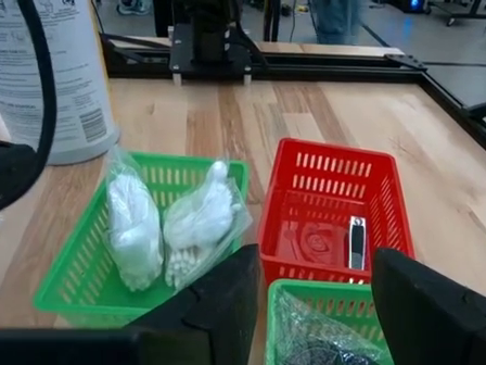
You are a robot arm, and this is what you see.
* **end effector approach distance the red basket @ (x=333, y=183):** 25.3 centimetres.
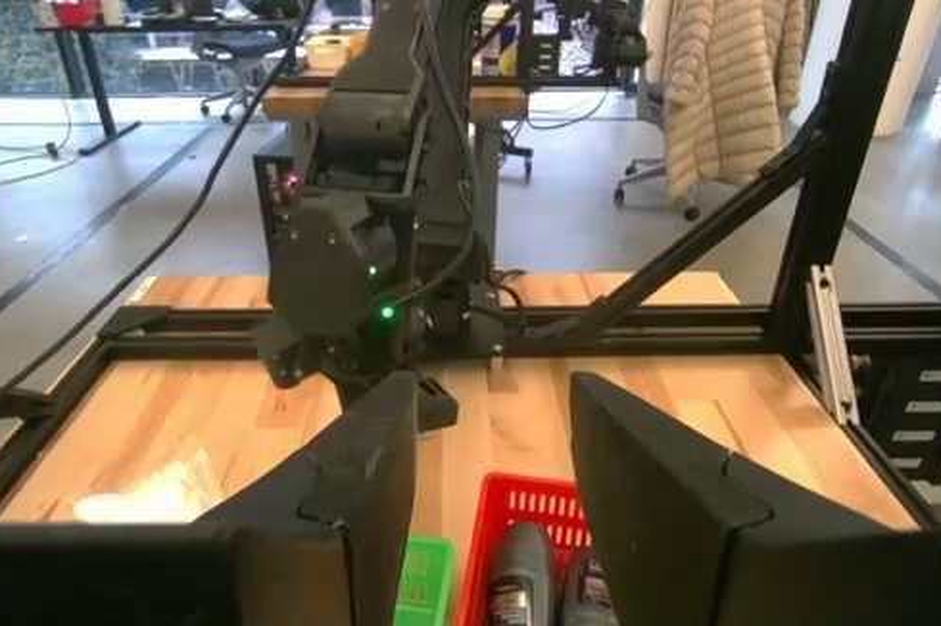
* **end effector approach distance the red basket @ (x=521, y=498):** 27.2 centimetres.
